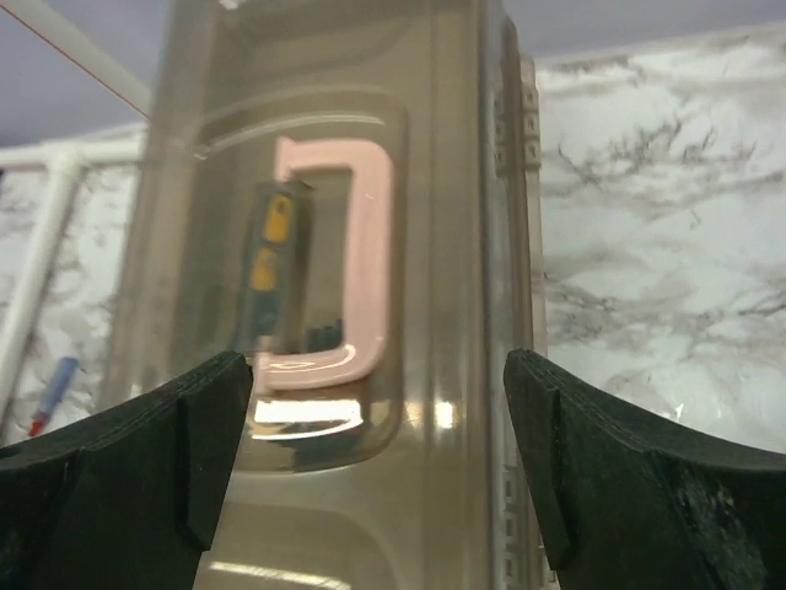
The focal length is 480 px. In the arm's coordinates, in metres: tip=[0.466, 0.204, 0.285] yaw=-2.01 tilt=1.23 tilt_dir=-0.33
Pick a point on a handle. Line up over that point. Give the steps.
Handle: pixel (348, 363)
Going straight down, the gripper lands at: (413, 383)
Error right in the picture ≈ -0.027 m
Error up in the picture ≈ 0.010 m
Picture right, in the arm's axes = (cos(yaw), sin(yaw)) = (cos(-2.01), sin(-2.01)) = (-0.425, -0.905)
Picture up, in the arm's axes = (-sin(yaw), cos(yaw)) = (0.905, -0.425)
Move = error right · picture right + error up · picture up = -0.027 · (-0.425, -0.905) + 0.010 · (0.905, -0.425) = (0.021, 0.020) m
Target = tip + move = (0.466, 0.204) + (0.021, 0.020) = (0.487, 0.224) m
Length of the move = √(0.021² + 0.020²) = 0.029 m
Lined up before the move (within 0.02 m)? 0.029 ≥ 0.02, so no
